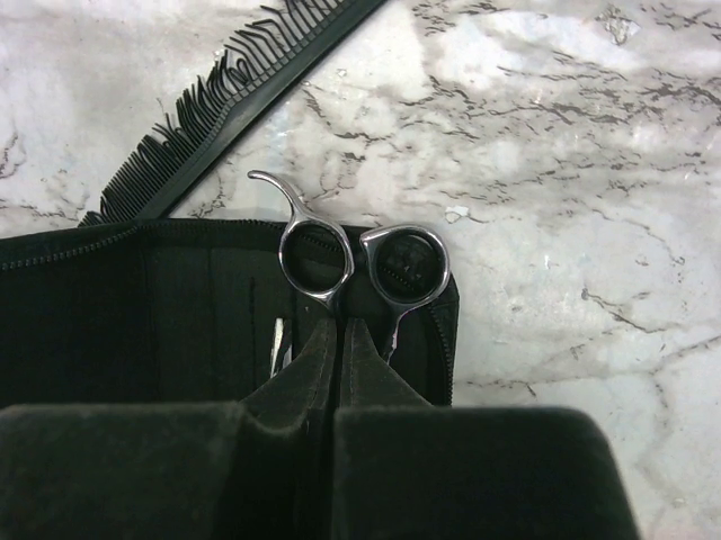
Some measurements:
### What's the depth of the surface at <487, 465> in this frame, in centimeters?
Close to 3.1 centimeters.

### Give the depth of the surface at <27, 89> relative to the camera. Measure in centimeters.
That's 15.2 centimeters.

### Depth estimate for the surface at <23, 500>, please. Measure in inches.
Looks like 1.2 inches.

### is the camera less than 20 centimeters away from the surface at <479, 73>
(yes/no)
yes

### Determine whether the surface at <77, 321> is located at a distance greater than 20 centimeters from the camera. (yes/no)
no

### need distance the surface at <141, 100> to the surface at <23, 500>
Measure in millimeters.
Close to 147 millimeters.

